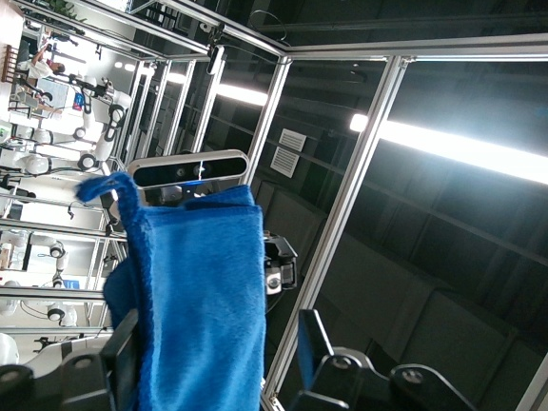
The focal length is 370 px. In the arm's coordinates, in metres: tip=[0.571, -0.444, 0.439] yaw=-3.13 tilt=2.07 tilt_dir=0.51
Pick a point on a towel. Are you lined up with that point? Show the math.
Towel: at (191, 274)
Where the gripper would land if it went straight down: (160, 341)
Gap right in the picture ≈ -0.003 m
Gap up in the picture ≈ -0.029 m, after correcting for the viewing angle (in raw pixels, the point is above the landing spot)
Picture right, in the arm's axes = (cos(yaw), sin(yaw)) = (cos(-3.13), sin(-3.13)) = (-1.000, -0.012)
Picture up, in the arm's axes = (-sin(yaw), cos(yaw)) = (0.012, -1.000)
Move = gap right · picture right + gap up · picture up = -0.003 · (-1.000, -0.012) + (-0.029) · (0.012, -1.000) = (0.003, 0.029) m
Goal = tip + move = (0.571, -0.444) + (0.003, 0.029) = (0.574, -0.415) m
Distance to move = √(0.003² + 0.029²) = 0.029 m
Lined up (within 0.02 m)? 0.029 ≥ 0.02, so no
